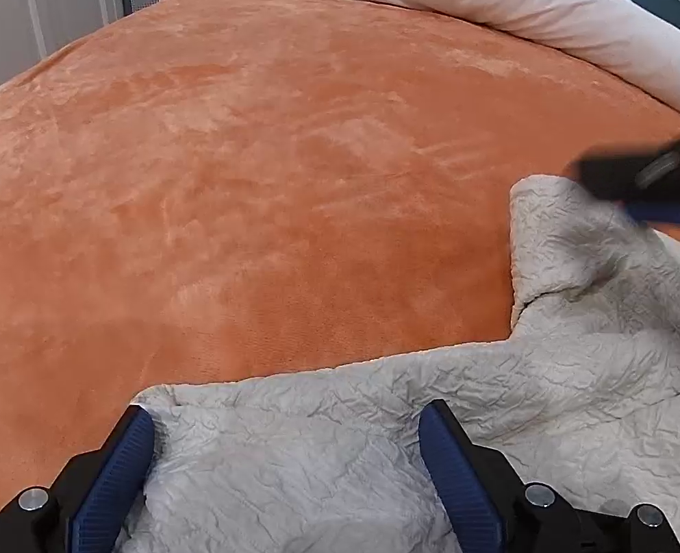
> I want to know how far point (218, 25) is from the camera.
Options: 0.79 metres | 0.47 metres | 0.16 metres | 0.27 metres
0.47 metres
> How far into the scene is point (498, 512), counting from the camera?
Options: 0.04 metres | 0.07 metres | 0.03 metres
0.07 metres
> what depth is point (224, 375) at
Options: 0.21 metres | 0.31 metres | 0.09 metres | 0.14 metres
0.14 metres
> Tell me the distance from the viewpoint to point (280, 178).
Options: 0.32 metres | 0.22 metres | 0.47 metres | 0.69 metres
0.22 metres
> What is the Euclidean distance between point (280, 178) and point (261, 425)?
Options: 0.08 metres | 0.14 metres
0.14 metres
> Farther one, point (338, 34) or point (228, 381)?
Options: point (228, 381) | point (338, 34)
point (338, 34)
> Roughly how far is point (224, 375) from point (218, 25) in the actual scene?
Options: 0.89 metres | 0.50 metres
0.50 metres
